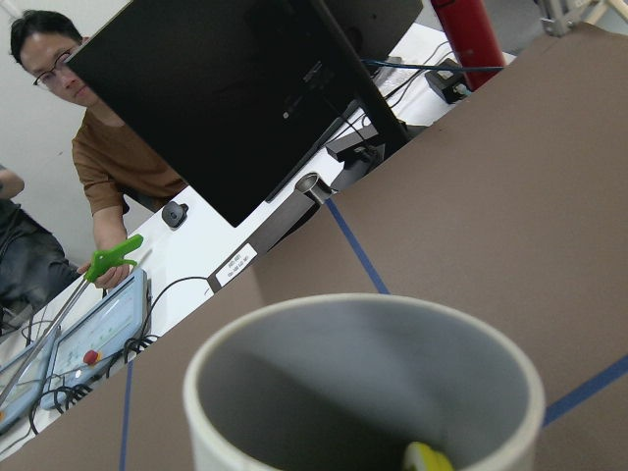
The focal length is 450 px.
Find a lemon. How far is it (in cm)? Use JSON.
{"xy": [427, 457], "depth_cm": 12.1}
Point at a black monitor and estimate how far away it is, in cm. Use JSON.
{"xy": [244, 88], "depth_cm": 64.0}
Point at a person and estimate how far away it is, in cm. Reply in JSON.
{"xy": [108, 167], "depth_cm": 144.2}
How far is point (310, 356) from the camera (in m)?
0.15
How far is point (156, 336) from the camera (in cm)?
88.9
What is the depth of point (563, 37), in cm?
58.0
